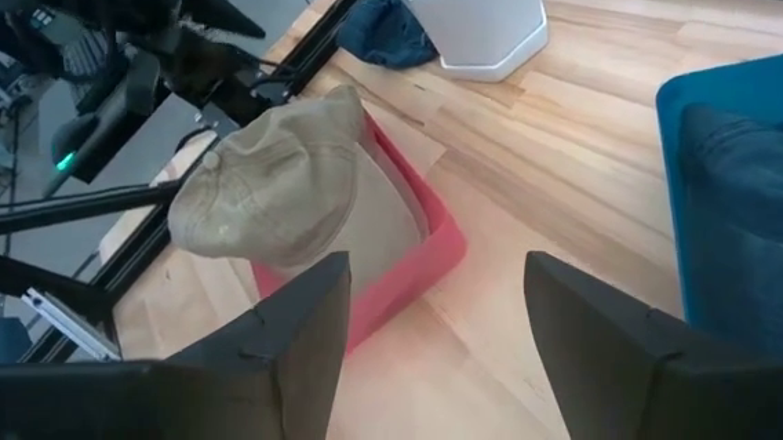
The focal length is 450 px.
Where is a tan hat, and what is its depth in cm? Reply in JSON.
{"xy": [297, 193], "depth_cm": 36.8}
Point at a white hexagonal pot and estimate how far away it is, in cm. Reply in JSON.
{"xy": [477, 11], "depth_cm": 41.2}
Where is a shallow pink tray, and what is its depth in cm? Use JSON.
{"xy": [432, 260], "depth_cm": 37.4}
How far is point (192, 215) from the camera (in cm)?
39.3
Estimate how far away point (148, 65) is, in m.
0.367
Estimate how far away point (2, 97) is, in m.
3.963
